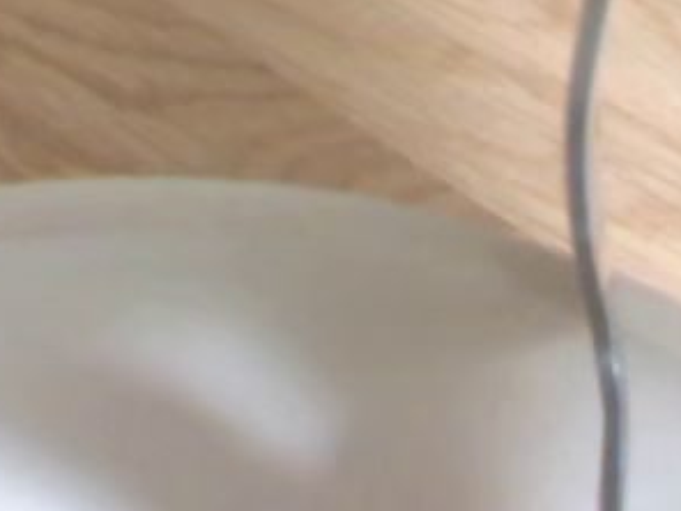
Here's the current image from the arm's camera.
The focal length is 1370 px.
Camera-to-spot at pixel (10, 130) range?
21.3 cm.

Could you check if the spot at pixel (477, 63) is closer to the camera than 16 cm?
No.

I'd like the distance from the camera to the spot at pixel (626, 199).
22.3 cm.

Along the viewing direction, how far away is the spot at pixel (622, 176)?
22.4 cm.

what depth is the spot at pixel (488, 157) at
22.3 cm.

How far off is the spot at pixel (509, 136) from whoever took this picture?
22.4 cm.

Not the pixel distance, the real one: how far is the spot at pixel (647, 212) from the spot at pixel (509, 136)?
2.4 cm.

